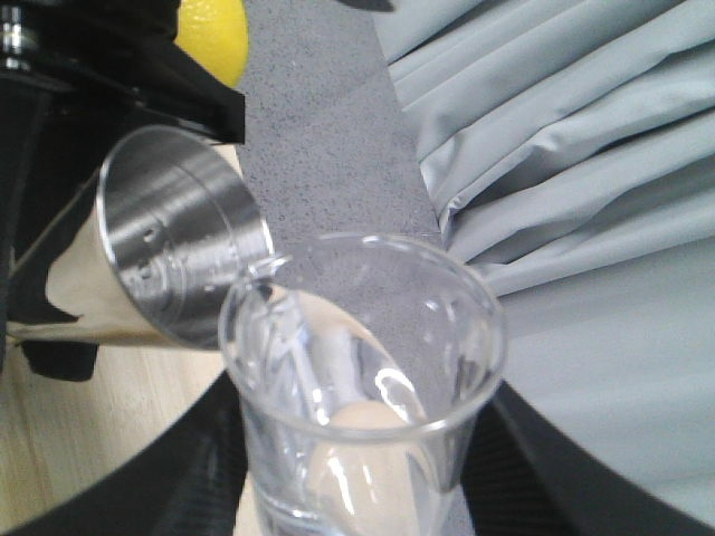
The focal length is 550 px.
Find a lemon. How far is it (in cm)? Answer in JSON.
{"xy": [212, 34], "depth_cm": 25.2}
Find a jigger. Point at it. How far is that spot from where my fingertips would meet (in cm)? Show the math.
Where the fingertips would meet: at (364, 404), depth ≈ 11.7 cm
Jigger: at (135, 265), depth ≈ 13.1 cm
Forward = object depth - fingertip depth = 13.1 - 11.7 = 1.4 cm
Right of the fingertips ≈ -5.5 cm
Down from the fingertips ≈ -3.0 cm
Straight-line distance = √(forward² + right² + down²) = √(1.4² + (-5.5)² + (-3.0)²) = 6.4 cm
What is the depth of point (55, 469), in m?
0.199
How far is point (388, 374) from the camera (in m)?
0.131
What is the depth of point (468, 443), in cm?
10.7
